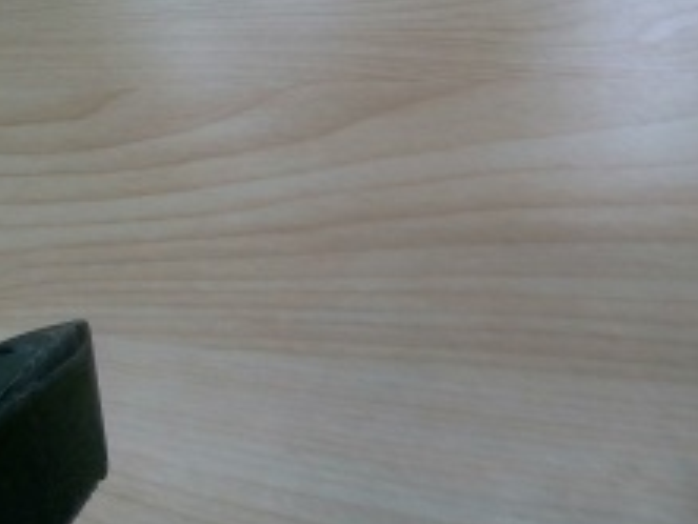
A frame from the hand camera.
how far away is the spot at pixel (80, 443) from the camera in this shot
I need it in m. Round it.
0.08 metres.
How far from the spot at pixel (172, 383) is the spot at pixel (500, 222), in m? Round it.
0.08 metres.
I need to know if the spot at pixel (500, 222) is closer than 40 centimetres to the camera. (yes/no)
Yes.
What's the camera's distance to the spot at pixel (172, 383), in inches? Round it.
6 inches.
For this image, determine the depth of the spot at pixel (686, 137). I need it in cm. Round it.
15 centimetres.
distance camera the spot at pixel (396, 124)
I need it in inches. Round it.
7 inches.
